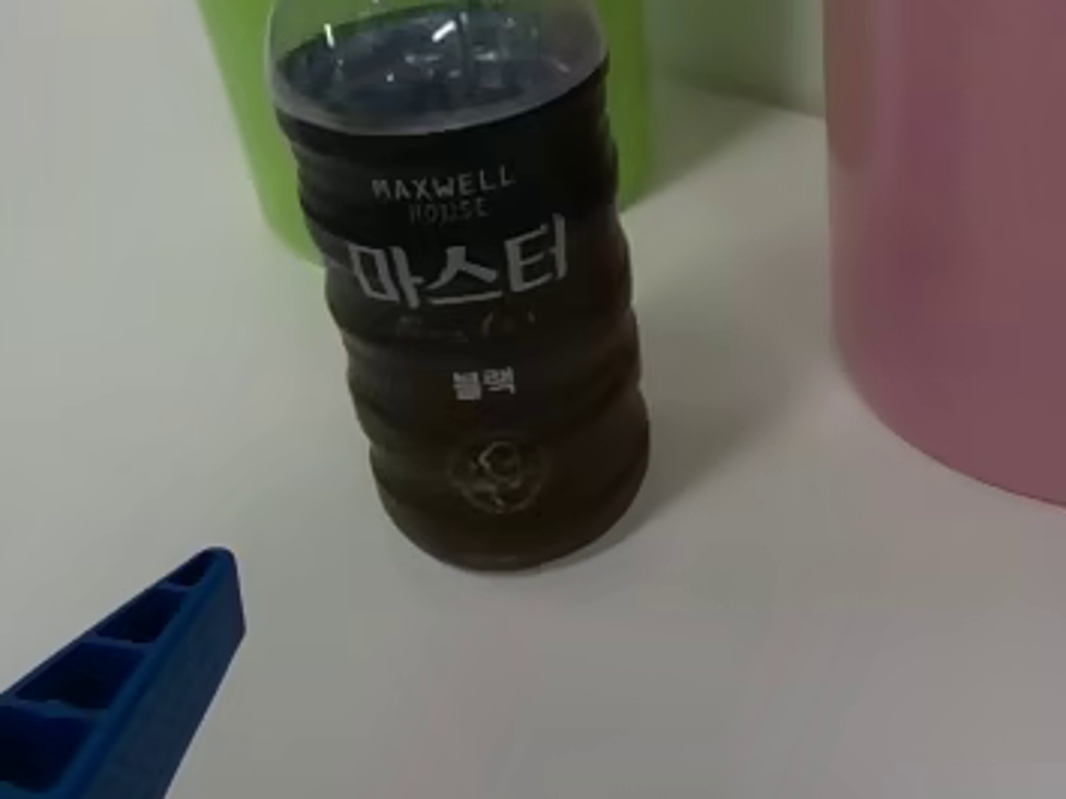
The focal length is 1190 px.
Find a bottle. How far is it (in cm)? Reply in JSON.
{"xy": [442, 97], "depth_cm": 21.7}
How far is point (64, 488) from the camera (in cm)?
31.4
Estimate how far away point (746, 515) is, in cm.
29.0
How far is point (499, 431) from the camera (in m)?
0.256
